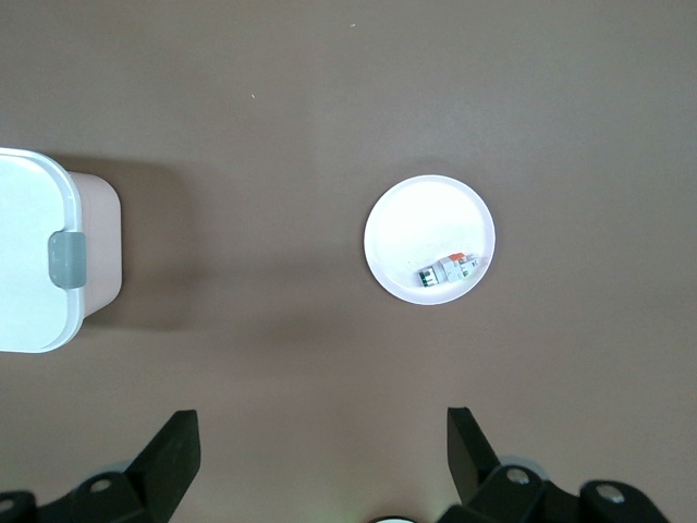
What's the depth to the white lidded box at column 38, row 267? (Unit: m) ~0.481m
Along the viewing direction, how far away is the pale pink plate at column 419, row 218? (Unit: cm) ~60.1cm
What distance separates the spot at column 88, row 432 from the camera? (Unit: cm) ~68.4cm
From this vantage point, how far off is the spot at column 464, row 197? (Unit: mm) ~592mm
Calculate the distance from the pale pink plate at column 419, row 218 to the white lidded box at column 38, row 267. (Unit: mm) ~478mm
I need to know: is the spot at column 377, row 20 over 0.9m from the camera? Nope
